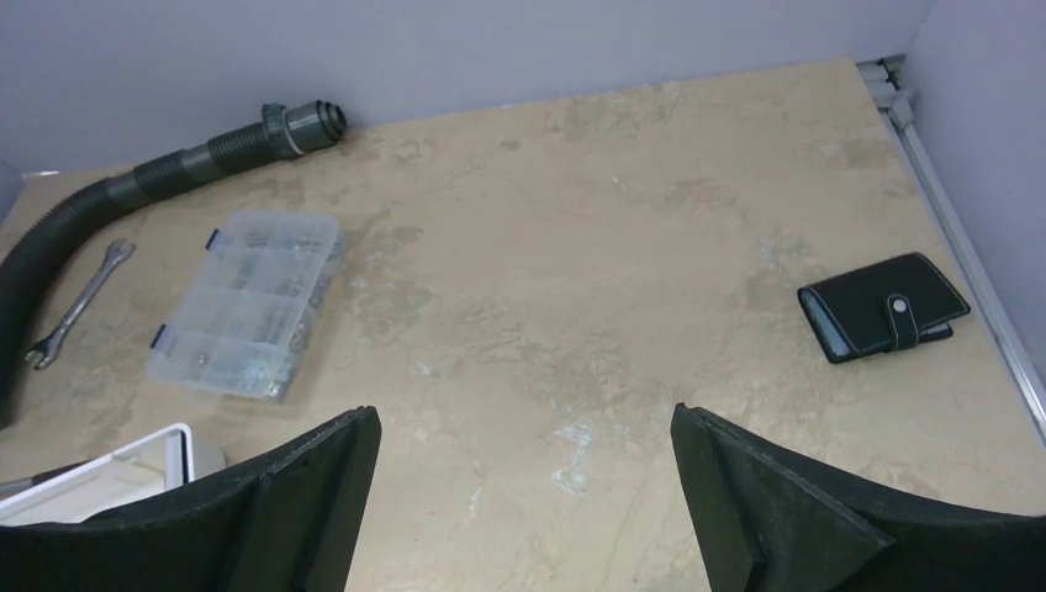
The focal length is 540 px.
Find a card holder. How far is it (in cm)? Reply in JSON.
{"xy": [881, 308], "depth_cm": 44.2}
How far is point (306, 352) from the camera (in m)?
0.538
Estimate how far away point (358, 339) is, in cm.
53.6
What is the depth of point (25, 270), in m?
0.612
